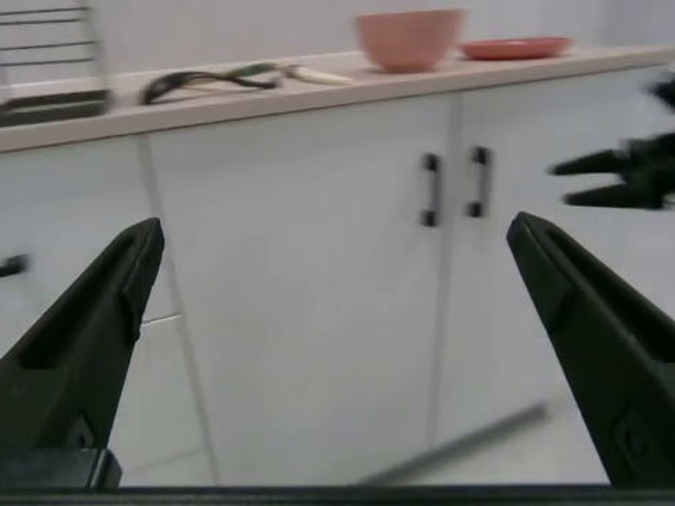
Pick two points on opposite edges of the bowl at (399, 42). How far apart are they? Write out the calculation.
True span ≈ 13.1 cm
Edges: (360, 45), (457, 39)
Span in pixels = √((457 − 360)² + (45 − 39)²) = 97 px
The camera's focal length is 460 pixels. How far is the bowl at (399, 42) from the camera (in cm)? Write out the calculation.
Depth = focal length × true span ÷ span in pixels = 460 × 13.1 ÷ 97 = 62.1 cm
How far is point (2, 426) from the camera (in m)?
0.070
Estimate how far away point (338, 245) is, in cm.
62.4
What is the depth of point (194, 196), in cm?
52.1
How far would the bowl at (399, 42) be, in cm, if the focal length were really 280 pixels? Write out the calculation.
Depth = focal length × true span ÷ span in pixels = 280 × 13.1 ÷ 97 = 37.8 cm
